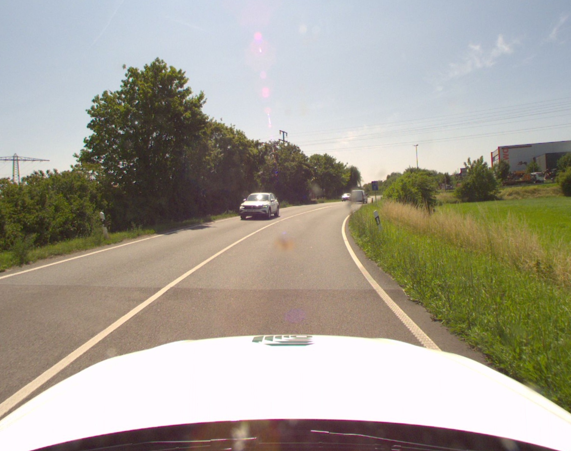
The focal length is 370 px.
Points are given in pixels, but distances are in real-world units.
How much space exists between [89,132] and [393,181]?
902 inches

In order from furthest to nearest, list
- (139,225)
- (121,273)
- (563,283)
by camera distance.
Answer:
(139,225) → (121,273) → (563,283)

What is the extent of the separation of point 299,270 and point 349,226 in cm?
933

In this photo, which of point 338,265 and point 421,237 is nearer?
point 338,265

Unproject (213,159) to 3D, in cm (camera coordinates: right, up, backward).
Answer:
(-538, 486, -2702)

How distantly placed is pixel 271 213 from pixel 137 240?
1158cm

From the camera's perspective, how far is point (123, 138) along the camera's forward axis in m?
17.7

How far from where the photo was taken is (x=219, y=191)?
99.2 ft

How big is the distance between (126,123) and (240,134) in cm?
1275

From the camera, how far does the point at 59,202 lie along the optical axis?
40.7 feet

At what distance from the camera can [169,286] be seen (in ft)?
20.7

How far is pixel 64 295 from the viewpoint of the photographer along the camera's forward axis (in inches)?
227

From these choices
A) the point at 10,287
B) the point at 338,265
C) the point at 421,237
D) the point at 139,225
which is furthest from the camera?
the point at 139,225

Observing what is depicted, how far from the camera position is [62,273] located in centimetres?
739

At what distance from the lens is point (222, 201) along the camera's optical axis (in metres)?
29.6

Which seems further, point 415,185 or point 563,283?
point 415,185

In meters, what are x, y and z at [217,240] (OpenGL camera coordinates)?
(-2.32, -0.50, -12.49)

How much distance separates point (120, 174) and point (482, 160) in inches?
3116

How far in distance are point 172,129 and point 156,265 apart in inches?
569

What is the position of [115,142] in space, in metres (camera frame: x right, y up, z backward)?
(-8.67, 4.17, -18.18)

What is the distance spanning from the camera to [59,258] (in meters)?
9.08

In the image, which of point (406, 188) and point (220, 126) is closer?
point (406, 188)

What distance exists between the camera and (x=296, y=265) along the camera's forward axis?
324 inches
